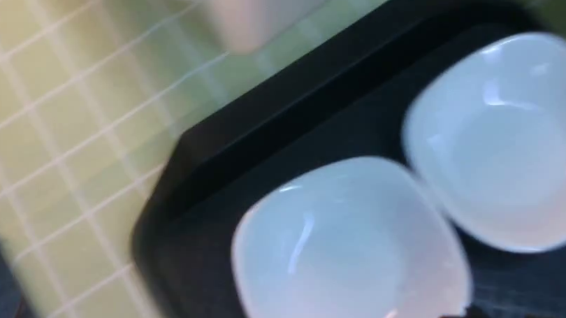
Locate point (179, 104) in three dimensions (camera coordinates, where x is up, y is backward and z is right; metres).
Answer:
(0.036, -0.422, -0.069)

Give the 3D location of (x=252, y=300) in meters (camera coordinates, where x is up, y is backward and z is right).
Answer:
(-0.080, -0.353, -0.017)

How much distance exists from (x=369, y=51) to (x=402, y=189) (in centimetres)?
8.9

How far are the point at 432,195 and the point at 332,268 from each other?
71mm

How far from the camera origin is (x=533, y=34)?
41.3 cm

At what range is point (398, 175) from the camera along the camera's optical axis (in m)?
0.36

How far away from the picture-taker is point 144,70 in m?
0.43

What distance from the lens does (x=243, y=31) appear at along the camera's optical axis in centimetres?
39.3

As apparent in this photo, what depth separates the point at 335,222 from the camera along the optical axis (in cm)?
37.5

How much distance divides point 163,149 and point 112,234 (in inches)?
2.54

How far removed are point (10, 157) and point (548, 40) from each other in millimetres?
345

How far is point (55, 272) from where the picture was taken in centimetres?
39.3

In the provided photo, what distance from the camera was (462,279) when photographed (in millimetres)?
340

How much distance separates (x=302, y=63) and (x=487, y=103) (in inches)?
4.48

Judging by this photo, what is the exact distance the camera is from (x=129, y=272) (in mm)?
391

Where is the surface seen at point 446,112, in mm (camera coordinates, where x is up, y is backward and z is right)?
(27, -388, 98)

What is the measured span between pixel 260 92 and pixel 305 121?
0.03 m

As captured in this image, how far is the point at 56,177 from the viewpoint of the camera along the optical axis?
413 mm
